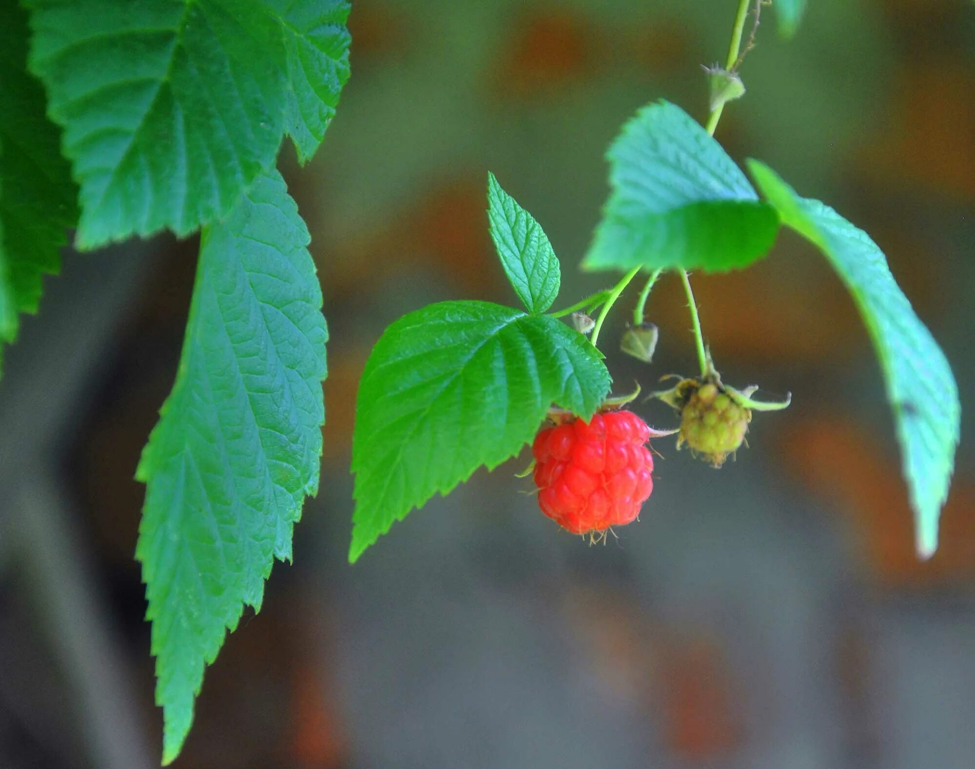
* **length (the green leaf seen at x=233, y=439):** 7.8 centimetres
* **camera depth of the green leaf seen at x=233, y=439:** 16.1 centimetres
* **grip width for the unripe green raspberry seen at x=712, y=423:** 1.1 centimetres
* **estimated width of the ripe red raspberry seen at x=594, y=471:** 1.8 centimetres
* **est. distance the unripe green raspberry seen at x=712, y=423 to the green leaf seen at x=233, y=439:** 6.8 centimetres
